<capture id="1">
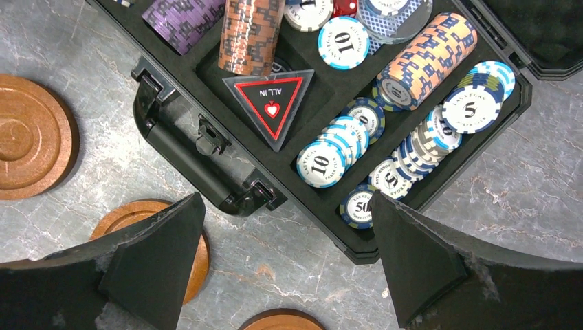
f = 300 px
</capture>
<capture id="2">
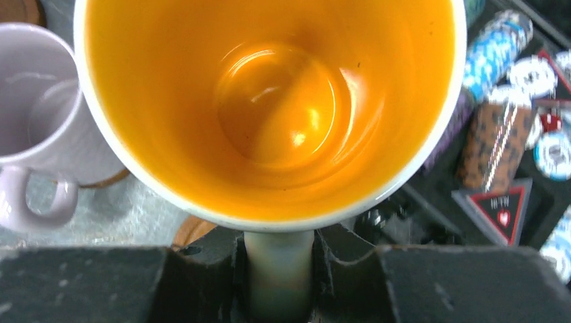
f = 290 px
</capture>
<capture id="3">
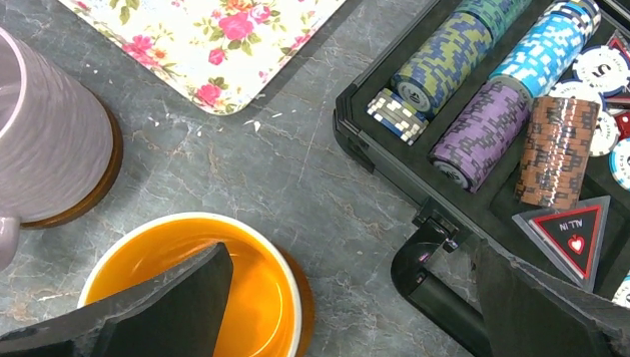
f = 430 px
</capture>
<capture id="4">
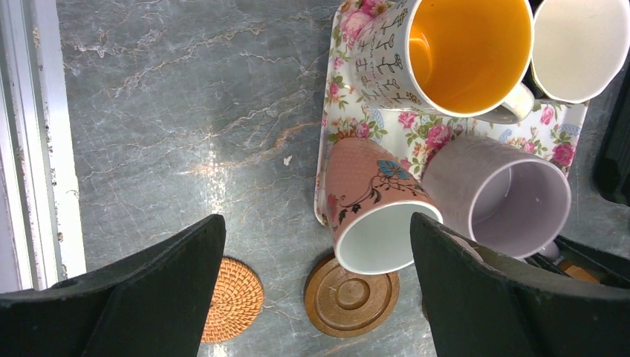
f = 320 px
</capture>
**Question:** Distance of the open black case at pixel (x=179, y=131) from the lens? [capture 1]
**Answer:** In camera coordinates, the open black case at pixel (x=179, y=131) has a depth of 27.1 centimeters.

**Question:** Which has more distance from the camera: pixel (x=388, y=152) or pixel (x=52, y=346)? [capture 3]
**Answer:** Comparing how far pixel (x=52, y=346) and pixel (x=388, y=152) are from the camera, the farther is pixel (x=388, y=152).

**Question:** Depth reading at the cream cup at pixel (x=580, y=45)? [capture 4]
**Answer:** The cream cup at pixel (x=580, y=45) has a depth from the camera of 24.5 centimeters.

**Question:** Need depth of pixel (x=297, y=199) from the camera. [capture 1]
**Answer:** Seen from the camera, pixel (x=297, y=199) lies at a depth of 23.5 centimeters.

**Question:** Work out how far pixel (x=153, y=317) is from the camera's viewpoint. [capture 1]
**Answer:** The camera sees pixel (x=153, y=317) at a depth of 9.4 centimeters.

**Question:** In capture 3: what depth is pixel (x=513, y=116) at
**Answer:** Pixel (x=513, y=116) appears at a camera distance of 27.4 centimeters.

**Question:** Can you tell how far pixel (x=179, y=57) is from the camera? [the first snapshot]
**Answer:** The distance from the camera to pixel (x=179, y=57) is 22.3 centimeters.

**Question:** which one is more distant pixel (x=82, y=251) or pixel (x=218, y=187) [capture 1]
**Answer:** Depth comparison of pixel (x=82, y=251) and pixel (x=218, y=187): the farther is pixel (x=218, y=187).

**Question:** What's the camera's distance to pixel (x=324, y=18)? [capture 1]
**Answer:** Looking through the camera, pixel (x=324, y=18) is about 22.4 centimeters away.

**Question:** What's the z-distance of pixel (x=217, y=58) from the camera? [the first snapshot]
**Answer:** From where the picture was taken, pixel (x=217, y=58) is about 23.2 centimeters away.

